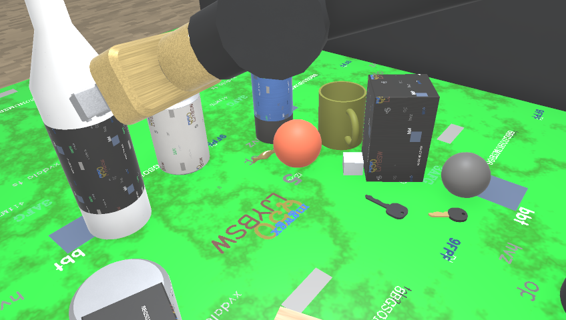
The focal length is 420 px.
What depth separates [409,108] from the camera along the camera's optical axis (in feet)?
1.627

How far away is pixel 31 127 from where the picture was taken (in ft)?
2.339

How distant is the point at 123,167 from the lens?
0.454m

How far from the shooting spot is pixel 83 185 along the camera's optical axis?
17.51 inches

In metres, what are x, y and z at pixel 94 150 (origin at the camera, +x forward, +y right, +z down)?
(0.423, -0.190, -0.010)

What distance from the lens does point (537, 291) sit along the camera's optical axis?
414 mm

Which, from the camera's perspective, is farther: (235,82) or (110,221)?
(235,82)

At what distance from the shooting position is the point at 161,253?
47.2 centimetres

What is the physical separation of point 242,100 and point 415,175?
35.4 cm

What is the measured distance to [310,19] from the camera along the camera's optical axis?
264 millimetres

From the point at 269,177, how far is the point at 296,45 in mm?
319

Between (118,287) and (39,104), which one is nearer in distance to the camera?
(118,287)

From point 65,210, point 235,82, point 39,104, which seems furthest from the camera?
point 235,82

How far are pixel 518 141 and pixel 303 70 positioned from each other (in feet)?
1.590

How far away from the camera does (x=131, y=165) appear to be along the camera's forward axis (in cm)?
46.7

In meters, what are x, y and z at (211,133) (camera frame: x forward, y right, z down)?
(0.679, -0.116, -0.044)

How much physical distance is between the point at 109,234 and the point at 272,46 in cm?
32.5
